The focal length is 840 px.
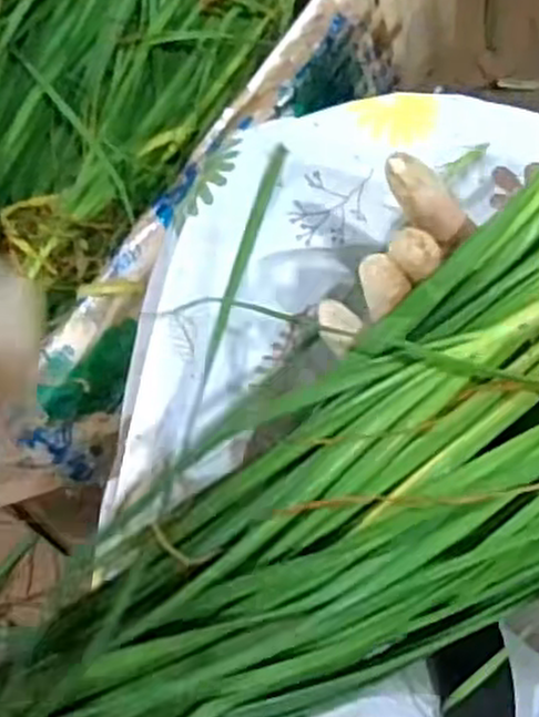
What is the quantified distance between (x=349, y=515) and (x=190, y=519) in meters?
0.07

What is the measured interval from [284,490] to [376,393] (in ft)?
0.18

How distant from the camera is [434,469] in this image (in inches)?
12.62

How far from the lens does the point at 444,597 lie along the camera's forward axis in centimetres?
30.9

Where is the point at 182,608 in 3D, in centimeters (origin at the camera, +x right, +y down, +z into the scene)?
(-3.4, 10.3, 34.4)

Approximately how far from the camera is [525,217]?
33.2 centimetres

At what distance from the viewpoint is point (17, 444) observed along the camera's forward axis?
58.0cm

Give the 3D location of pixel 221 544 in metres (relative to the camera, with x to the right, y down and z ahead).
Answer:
(-0.019, 0.079, 0.352)

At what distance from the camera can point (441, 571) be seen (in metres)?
0.31

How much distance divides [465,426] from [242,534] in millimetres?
103

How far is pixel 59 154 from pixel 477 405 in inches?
24.48

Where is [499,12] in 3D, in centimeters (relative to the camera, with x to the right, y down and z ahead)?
(24.0, -35.3, 87.0)

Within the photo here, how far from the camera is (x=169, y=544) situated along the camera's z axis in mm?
361

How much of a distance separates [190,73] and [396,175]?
0.50 m

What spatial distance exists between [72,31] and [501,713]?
703 millimetres

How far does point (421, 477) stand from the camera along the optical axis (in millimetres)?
322

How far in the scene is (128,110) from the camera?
0.80m

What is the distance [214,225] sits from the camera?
0.43 m
